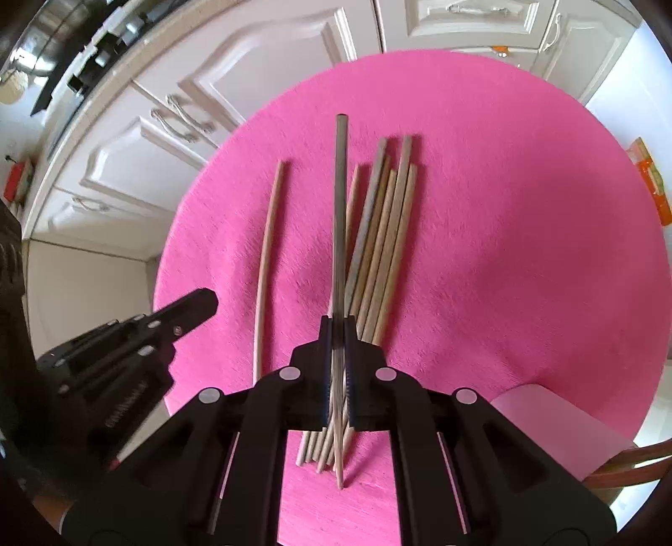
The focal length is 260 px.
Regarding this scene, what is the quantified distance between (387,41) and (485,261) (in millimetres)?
442

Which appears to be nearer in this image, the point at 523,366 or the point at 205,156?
the point at 523,366

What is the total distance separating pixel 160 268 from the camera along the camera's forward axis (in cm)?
22.0

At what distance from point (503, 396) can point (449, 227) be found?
128mm

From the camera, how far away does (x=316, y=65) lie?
1.259 feet

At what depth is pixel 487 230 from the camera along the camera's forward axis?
158 millimetres

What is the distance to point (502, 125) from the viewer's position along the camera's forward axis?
0.16m

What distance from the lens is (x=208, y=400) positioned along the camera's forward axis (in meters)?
0.06

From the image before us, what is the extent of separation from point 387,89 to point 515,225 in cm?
15.3

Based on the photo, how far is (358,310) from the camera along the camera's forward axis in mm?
169

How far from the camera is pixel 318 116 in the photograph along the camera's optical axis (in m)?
0.20

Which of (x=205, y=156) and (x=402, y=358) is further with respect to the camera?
(x=205, y=156)

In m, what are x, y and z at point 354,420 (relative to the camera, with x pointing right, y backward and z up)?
(0.005, -0.065, -0.047)

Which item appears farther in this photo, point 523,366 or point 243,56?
point 243,56

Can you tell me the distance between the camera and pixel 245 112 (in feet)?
1.50

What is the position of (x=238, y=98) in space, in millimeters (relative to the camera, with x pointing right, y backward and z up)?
(-194, -413, 314)

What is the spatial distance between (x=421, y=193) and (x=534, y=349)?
142 millimetres
